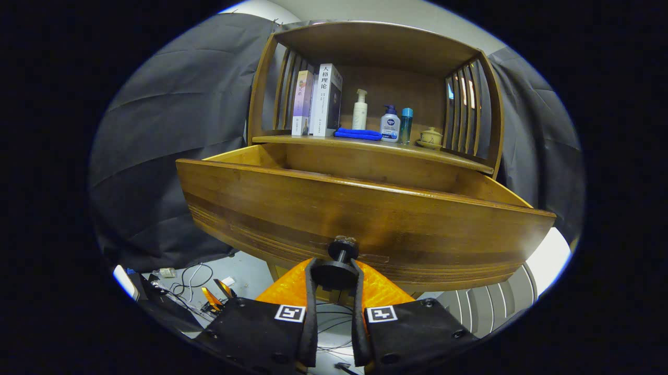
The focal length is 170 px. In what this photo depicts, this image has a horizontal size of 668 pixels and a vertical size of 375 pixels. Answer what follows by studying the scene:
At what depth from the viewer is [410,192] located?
120 millimetres

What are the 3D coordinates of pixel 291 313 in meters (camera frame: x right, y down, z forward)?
(-0.022, 0.066, 0.060)

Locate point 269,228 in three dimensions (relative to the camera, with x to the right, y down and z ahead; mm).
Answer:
(-71, 41, 164)

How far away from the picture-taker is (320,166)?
0.436m

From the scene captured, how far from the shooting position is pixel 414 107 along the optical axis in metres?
0.516

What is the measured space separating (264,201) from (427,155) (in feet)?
0.912

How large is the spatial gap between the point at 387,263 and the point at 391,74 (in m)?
0.712

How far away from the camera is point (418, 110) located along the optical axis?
518 mm

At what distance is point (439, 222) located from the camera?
124 millimetres

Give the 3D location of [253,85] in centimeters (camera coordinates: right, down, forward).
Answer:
(-19.4, -29.0, 28.1)

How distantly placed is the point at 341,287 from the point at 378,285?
0.030 metres

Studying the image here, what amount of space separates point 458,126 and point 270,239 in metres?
0.599

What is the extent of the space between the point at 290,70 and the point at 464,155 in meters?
0.591

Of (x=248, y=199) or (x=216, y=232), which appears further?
(x=216, y=232)

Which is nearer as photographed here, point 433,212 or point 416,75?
point 433,212

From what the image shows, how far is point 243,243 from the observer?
18.8 cm

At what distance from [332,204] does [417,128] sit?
58.9cm

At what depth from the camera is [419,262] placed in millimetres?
145

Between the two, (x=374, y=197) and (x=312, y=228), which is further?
(x=312, y=228)

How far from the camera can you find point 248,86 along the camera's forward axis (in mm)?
694

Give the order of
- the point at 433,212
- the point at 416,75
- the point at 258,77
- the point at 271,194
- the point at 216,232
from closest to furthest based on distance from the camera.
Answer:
the point at 433,212, the point at 271,194, the point at 216,232, the point at 258,77, the point at 416,75

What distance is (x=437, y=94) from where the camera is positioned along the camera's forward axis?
1.530 feet

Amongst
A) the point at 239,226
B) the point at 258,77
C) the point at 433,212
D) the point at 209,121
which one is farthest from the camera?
the point at 209,121
